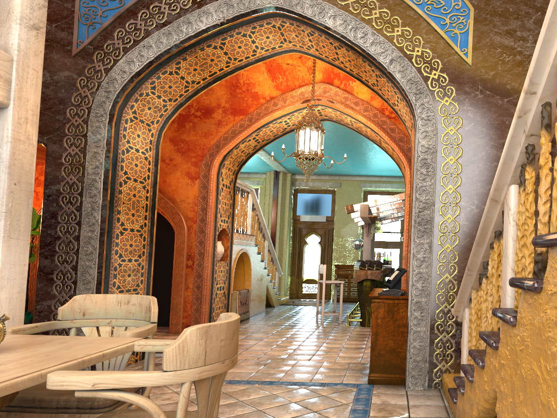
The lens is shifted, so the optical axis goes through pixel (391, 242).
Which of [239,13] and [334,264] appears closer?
[239,13]

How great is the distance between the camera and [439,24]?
18.0ft

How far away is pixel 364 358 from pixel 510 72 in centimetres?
432

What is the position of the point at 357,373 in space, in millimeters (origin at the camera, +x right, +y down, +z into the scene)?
(-395, 1677, 5939)

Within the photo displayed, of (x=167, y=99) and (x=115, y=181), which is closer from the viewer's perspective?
(x=115, y=181)

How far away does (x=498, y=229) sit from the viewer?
3.17 m

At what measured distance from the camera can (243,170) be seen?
1606cm

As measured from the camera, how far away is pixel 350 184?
54.0 ft

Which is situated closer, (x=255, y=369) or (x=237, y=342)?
(x=237, y=342)

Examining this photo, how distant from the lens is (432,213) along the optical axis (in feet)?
17.4

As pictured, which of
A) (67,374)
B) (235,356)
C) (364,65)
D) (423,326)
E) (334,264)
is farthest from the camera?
(334,264)

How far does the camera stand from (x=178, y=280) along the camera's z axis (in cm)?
856

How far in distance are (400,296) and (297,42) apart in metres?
3.72

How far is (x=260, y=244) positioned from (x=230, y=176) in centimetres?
310

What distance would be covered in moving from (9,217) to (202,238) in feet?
17.4

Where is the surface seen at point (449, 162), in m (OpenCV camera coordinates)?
(0.67, -0.93, 5.42)

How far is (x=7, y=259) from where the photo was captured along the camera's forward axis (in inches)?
131

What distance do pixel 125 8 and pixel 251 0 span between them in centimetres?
151

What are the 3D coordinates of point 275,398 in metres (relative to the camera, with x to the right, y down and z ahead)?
(-1.15, 1.61, 4.77)

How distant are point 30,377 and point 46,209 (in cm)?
472

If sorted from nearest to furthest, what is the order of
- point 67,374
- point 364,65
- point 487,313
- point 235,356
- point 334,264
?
point 67,374, point 235,356, point 487,313, point 364,65, point 334,264

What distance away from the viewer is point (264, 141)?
375 inches

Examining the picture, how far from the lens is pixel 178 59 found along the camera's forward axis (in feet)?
18.6
